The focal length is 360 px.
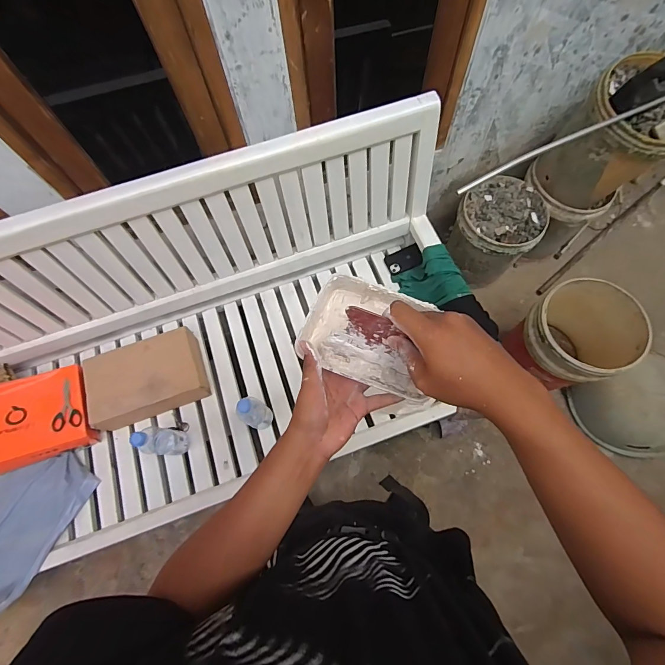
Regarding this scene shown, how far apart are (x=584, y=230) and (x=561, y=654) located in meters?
1.72

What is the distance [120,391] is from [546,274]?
183.5 cm

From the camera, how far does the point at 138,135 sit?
1.10m

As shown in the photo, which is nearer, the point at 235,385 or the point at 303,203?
the point at 303,203

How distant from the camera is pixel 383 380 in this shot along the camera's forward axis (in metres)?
0.41

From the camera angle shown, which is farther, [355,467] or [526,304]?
[526,304]

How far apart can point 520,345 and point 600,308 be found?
10.80 inches

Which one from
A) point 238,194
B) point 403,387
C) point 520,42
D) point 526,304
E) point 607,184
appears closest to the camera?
point 403,387

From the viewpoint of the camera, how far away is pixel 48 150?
2.720ft

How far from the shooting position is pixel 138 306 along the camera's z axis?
1.09 meters

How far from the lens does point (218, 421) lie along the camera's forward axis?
43.34 inches

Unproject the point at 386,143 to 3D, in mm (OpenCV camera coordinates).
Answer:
(140, -488, 925)

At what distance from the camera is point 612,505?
278 millimetres

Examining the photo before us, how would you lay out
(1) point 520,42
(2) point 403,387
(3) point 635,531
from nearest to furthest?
(3) point 635,531 → (2) point 403,387 → (1) point 520,42

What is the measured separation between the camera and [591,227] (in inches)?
70.60

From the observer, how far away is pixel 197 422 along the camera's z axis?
110.6 cm

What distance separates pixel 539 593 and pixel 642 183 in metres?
2.06

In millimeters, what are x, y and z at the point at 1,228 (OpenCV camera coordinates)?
(-712, -225, 770)

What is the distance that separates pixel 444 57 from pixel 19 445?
1.53m

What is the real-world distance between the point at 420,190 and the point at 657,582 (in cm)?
101.7

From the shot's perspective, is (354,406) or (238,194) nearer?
(354,406)

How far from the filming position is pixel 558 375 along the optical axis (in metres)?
1.19

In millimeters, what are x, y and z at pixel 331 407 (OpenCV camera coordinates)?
(-1, 91, 437)
